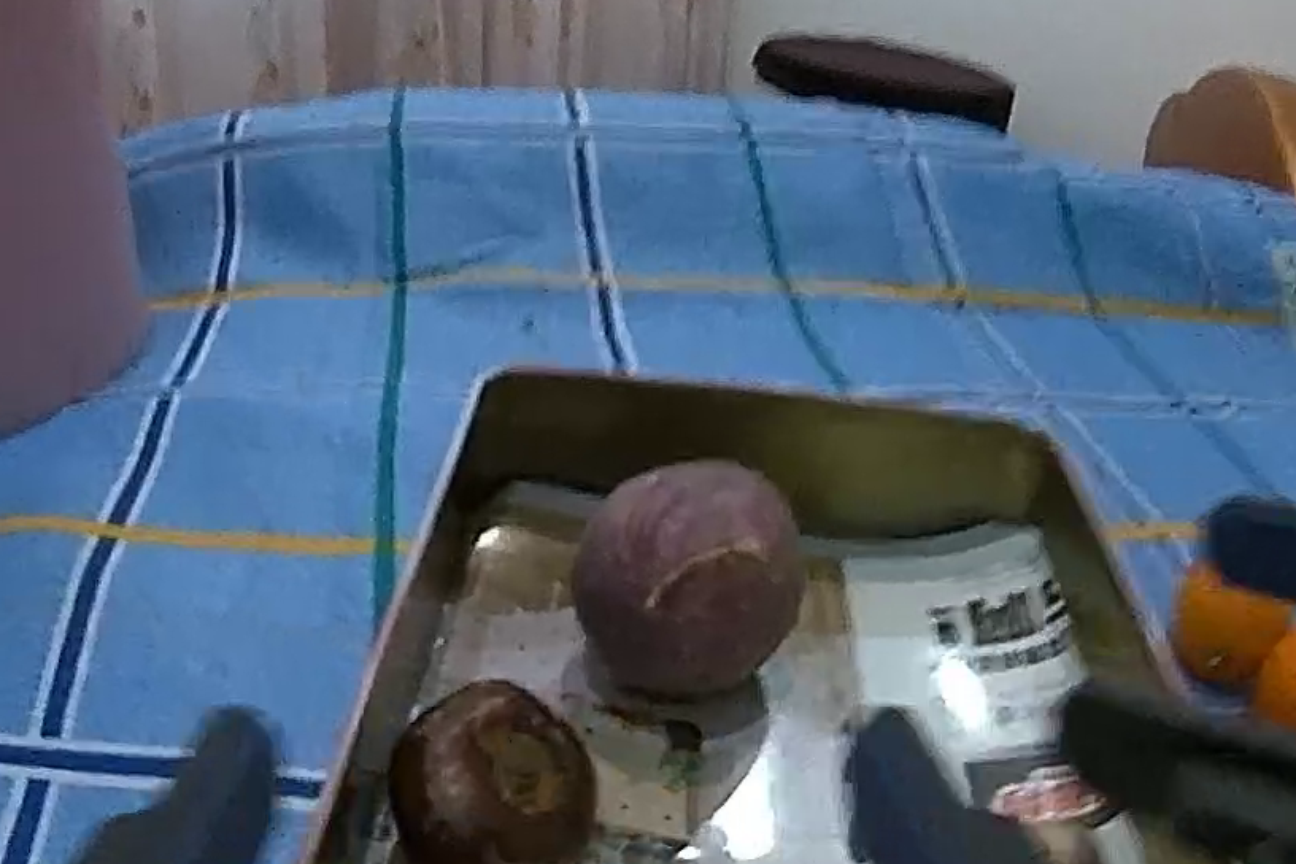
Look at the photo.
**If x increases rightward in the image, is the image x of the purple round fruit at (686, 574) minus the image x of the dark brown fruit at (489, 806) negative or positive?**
positive

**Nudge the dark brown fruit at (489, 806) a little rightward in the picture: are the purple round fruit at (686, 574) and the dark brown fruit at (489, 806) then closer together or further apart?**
closer together

